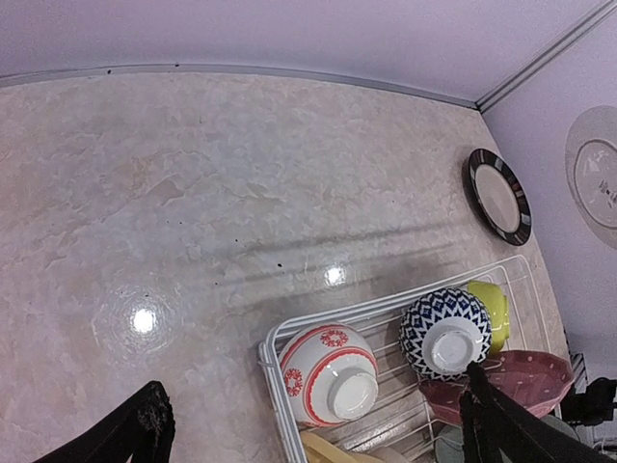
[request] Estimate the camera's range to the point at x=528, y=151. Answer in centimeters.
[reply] 74.9 centimeters
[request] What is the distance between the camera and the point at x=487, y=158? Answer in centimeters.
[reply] 67.0 centimeters
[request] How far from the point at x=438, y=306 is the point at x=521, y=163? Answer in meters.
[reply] 0.655 meters
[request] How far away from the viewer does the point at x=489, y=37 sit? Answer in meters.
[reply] 0.563 meters
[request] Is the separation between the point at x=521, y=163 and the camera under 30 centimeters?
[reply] no
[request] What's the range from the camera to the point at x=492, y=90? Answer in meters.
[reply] 0.781 meters
